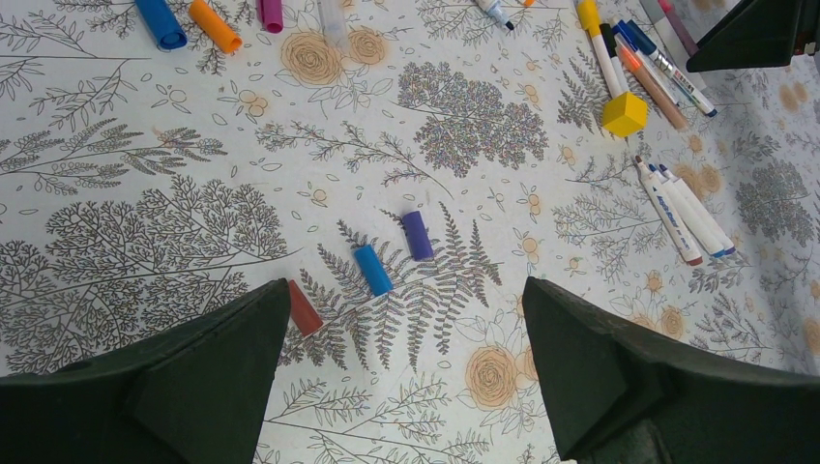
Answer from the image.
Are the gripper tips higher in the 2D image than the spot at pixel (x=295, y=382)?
Yes
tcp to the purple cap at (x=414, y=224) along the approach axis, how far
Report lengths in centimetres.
9.5 cm
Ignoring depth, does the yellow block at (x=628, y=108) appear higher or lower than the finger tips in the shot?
Higher
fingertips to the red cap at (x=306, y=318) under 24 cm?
Yes
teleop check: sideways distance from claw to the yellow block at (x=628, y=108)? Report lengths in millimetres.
Right by 186 mm
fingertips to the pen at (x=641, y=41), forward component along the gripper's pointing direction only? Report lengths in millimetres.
325 mm
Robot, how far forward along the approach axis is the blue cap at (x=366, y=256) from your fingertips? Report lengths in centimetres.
6.8 cm
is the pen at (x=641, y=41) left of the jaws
No
